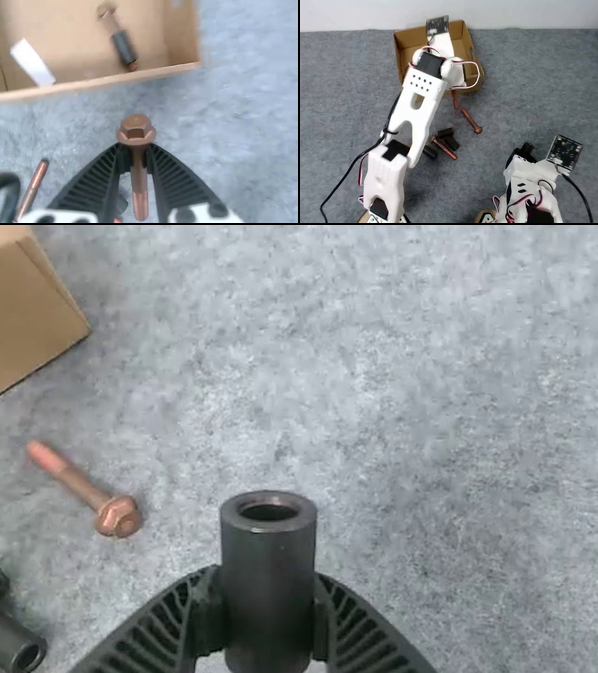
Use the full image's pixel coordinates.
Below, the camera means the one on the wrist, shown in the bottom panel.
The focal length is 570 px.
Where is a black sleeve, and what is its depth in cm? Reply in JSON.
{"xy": [267, 562], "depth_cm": 10.0}
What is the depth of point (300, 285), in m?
0.297
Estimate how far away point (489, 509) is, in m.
0.235
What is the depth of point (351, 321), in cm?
28.3
